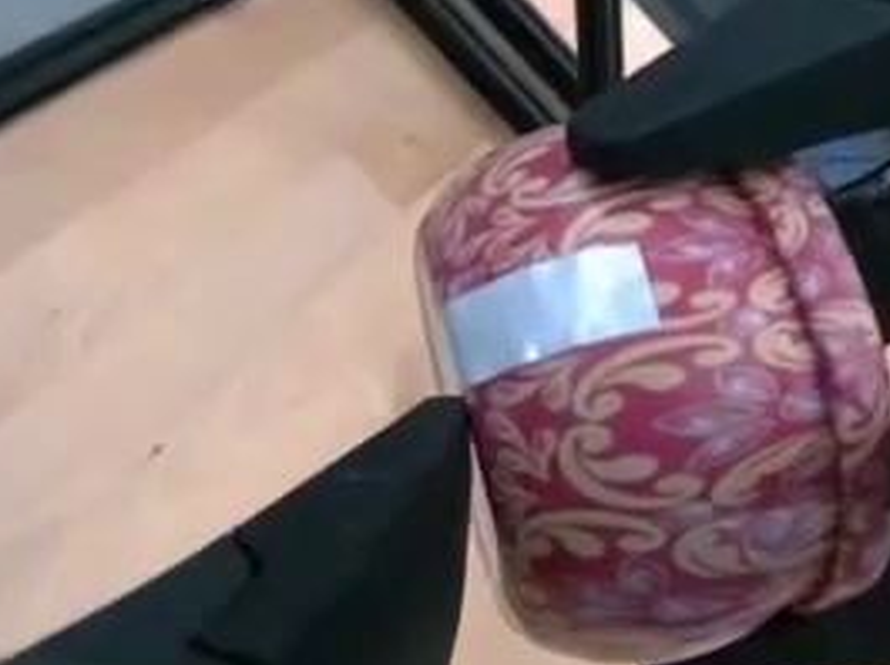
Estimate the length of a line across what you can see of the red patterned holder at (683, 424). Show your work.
True span ~ 4.7 cm
Edge pixels: (615, 185), (736, 636)
Span in the image = sqrt((736 - 615)**2 + (636 - 185)**2) = 467 px
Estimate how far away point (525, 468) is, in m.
0.102
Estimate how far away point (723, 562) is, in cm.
10.3
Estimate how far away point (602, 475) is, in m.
0.100
